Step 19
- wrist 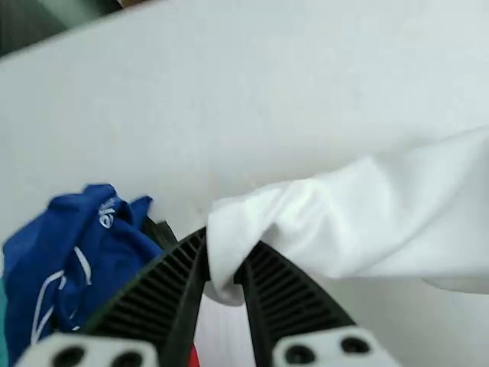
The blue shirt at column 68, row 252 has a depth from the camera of 29.9 centimeters.
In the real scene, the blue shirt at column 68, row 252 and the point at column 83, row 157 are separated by 16.2 centimeters, point to point.
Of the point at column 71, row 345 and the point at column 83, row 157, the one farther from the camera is the point at column 83, row 157.
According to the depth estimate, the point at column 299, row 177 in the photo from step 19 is 35.8 centimeters from the camera.
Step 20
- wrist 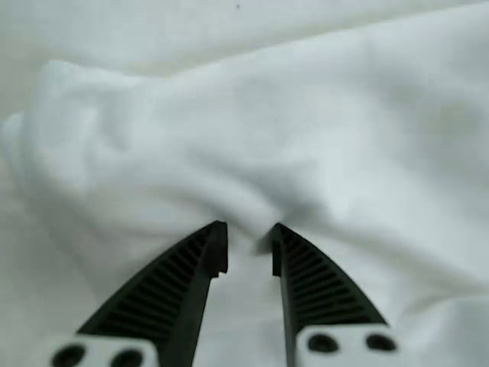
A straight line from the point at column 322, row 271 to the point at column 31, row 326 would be 12.4 centimeters long.
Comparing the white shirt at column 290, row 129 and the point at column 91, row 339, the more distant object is the white shirt at column 290, row 129.
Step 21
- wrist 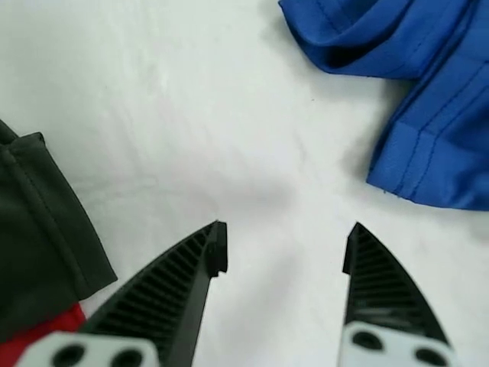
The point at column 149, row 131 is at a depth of 16.6 centimeters.
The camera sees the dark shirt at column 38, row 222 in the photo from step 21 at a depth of 15.5 centimeters.
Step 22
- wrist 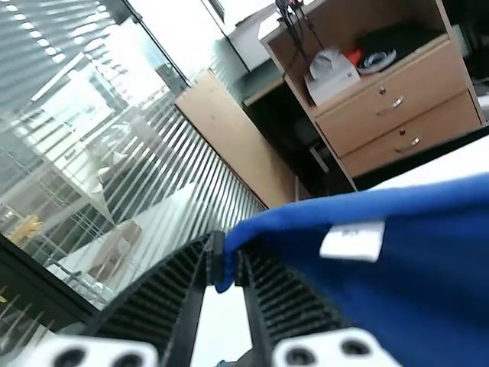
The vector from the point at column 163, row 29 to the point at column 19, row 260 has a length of 141.4 centimeters.
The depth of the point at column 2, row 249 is 60.8 centimeters.
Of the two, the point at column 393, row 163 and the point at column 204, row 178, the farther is the point at column 393, row 163.
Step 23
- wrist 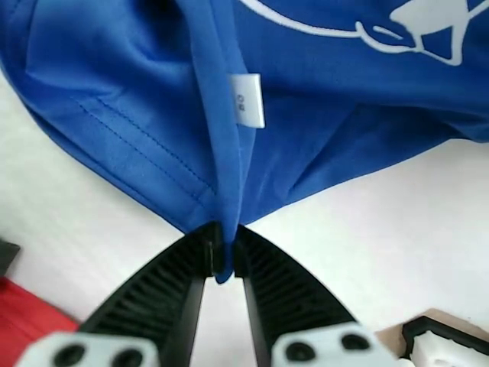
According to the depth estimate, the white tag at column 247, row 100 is 14.0 centimeters from the camera.
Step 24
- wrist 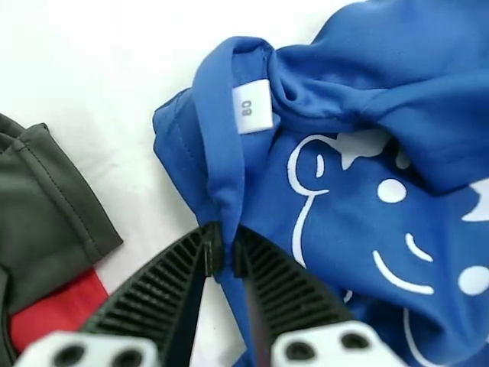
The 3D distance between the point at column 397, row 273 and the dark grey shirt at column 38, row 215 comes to 17.1 centimeters.
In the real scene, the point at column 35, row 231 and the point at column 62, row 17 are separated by 12.0 centimeters, point to point.
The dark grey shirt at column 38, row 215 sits 17.7 centimeters from the camera.
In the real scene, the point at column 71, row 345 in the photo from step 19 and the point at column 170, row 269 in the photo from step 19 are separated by 3.6 centimeters, point to point.
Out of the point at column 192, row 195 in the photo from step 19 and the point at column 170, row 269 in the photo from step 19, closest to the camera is the point at column 170, row 269 in the photo from step 19.
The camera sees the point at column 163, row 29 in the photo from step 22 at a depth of 171.5 centimeters.
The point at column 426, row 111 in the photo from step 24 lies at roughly 13.1 centimeters from the camera.
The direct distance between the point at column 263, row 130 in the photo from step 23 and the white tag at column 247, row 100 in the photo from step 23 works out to 1.9 centimeters.
